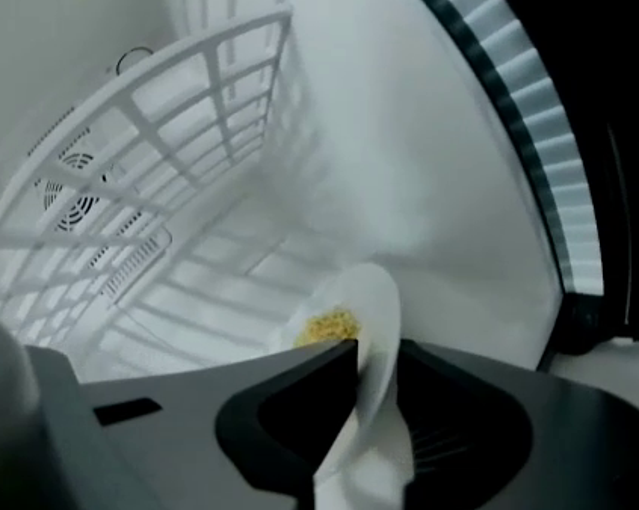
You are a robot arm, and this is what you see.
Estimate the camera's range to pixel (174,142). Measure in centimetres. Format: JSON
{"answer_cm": 10.5}
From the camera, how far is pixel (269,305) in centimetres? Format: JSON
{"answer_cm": 24.2}
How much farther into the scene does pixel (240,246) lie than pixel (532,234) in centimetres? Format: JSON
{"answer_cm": 17.1}
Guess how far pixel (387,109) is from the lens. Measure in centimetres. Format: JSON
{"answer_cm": 7.3}
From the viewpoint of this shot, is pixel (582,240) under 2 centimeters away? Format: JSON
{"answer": false}
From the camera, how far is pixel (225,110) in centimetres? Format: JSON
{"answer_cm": 11.3}
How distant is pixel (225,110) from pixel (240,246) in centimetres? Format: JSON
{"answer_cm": 14.0}
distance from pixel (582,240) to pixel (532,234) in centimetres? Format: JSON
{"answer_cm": 2.1}
